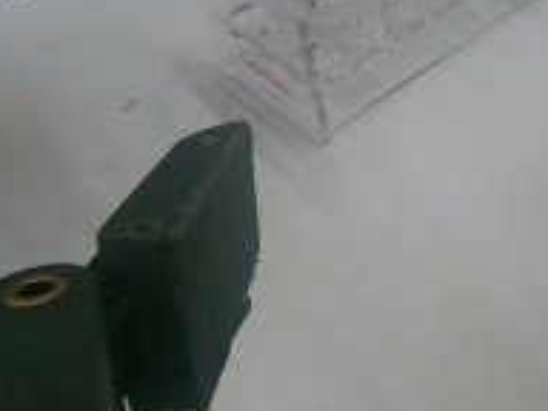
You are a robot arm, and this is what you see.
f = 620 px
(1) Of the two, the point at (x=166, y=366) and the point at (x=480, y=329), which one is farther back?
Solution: The point at (x=480, y=329)
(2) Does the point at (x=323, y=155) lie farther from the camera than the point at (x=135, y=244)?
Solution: Yes
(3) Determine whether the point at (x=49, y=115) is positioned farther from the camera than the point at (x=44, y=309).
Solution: Yes
